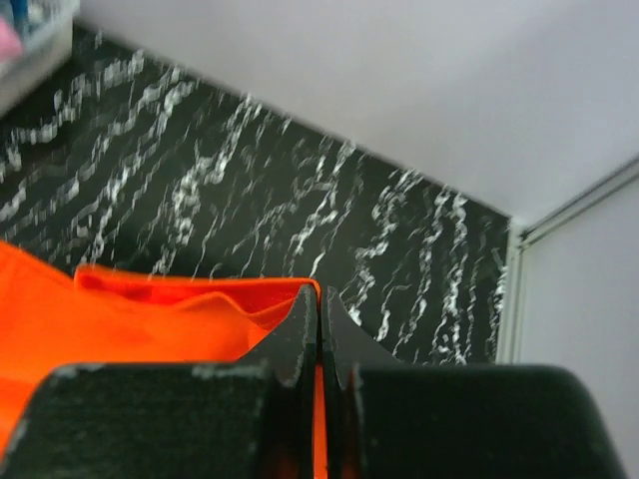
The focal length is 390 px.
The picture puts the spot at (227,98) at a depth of 78.1 centimetres.
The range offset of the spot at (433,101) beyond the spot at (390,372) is 63.1 centimetres.
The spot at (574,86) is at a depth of 56.5 centimetres.
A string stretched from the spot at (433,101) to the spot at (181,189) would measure 45.7 centimetres.
